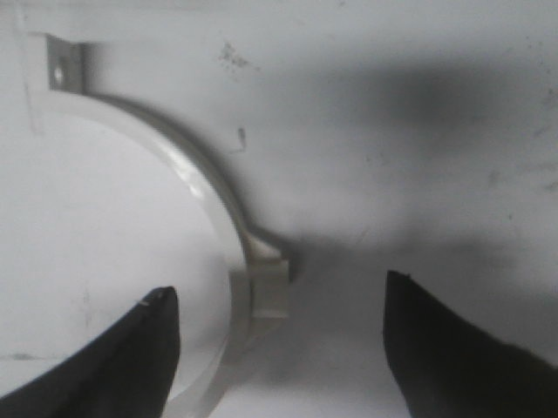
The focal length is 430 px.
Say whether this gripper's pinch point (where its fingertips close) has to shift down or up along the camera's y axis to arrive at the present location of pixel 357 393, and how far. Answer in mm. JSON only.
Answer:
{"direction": "down", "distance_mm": 39}

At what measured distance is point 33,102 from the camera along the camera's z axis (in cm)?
14.4

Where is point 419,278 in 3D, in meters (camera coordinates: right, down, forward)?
(0.051, 0.028, 0.152)

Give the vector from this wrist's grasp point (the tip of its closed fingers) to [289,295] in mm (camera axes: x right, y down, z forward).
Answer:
(1, -1, 22)

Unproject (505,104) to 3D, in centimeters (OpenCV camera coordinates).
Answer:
(7.6, -3.2, 14.4)

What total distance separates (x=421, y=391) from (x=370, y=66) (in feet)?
0.32

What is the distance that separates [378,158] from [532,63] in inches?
2.28

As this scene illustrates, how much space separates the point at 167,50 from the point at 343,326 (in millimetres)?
113

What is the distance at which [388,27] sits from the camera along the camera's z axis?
141mm

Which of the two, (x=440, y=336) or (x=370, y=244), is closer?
(x=440, y=336)

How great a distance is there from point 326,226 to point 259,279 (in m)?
0.03

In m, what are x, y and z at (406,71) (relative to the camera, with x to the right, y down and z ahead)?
(0.043, -0.042, 0.143)

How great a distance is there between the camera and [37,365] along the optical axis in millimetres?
157

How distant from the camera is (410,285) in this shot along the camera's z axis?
109mm

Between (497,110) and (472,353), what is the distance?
9.6cm

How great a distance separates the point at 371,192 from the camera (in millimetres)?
148

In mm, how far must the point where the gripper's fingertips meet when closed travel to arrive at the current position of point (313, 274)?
37

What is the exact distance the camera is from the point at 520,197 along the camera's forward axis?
0.15m

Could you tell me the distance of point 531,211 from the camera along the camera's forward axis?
0.487 feet

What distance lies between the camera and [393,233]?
0.492 feet

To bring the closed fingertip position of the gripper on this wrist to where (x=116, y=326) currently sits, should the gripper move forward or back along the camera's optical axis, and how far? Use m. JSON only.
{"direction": "back", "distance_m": 0.025}

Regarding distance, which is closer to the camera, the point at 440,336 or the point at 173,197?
the point at 440,336

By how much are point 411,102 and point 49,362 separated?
158 millimetres

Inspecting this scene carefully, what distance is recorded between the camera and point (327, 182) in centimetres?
14.7
